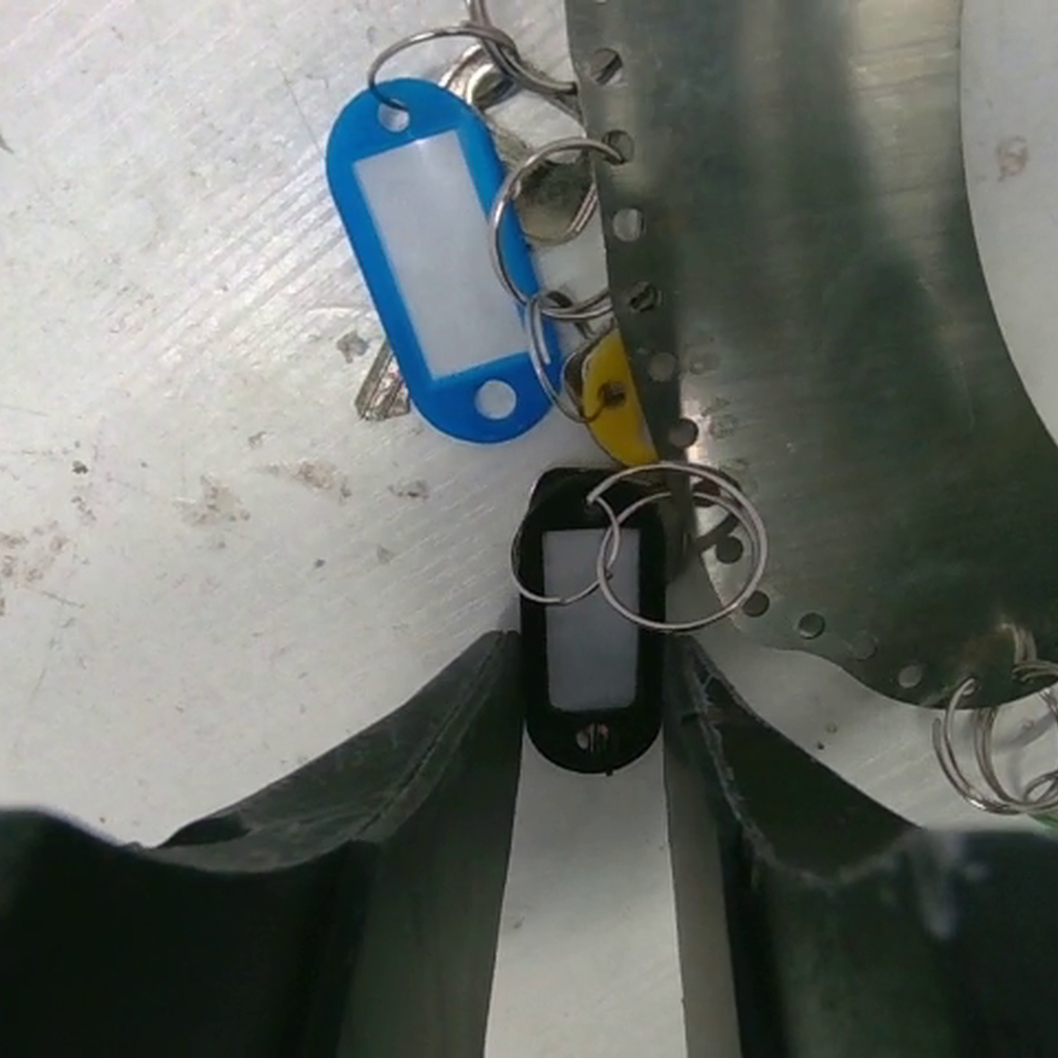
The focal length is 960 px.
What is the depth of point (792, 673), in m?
0.154
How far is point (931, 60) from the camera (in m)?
0.125
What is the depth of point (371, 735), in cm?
9.8
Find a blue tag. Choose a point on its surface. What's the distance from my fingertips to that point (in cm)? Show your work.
Where the fingertips would meet: pixel (589, 649), depth ≈ 14.9 cm
Blue tag: pixel (417, 175), depth ≈ 12.6 cm
Forward = object depth - fingertip depth = 12.6 - 14.9 = -2.3 cm
Right of the fingertips ≈ -2.2 cm
Down from the fingertips ≈ -6.5 cm
Straight-line distance = √(forward² + right² + down²) = √((-2.3)² + (-2.2)² + (-6.5)²) = 7.2 cm
